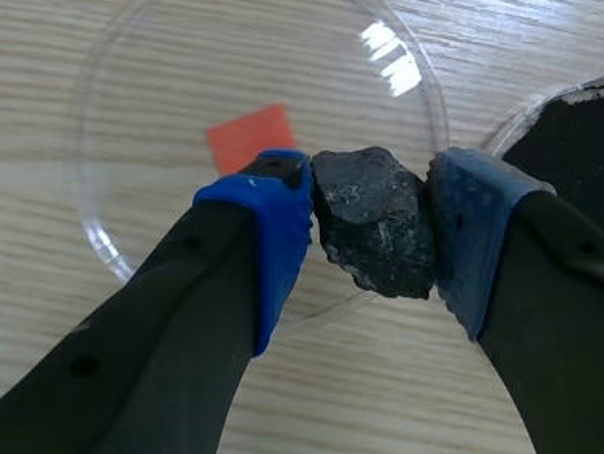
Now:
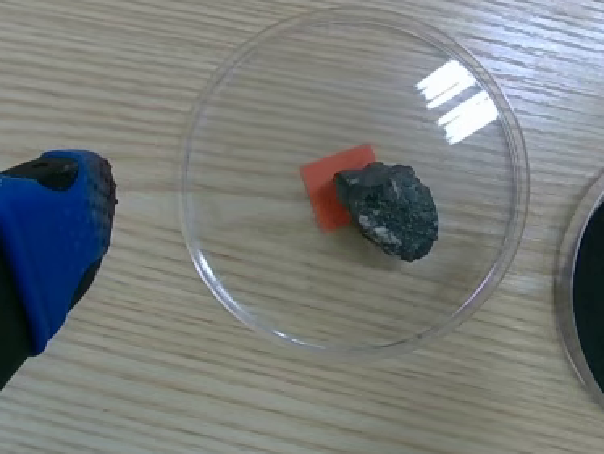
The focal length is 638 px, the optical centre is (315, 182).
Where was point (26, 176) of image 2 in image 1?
on the gripper
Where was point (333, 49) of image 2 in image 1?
out of view
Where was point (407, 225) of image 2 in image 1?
moved
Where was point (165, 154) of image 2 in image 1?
[28, 120]
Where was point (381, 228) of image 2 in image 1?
moved
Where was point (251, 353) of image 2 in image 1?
hidden
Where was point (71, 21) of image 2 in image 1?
out of view
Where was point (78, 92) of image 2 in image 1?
out of view
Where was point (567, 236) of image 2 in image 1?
hidden
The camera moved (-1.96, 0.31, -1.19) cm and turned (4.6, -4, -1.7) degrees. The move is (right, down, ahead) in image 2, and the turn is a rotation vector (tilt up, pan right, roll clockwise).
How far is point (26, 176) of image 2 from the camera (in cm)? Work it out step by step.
Same point in image 1: it moves with the camera, so can't triangulate
Estimated depth ≈ 9.1 cm
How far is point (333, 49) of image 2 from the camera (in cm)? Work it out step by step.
Same point in image 1: out of view, so can't triangulate
Estimated depth ≈ 18.5 cm
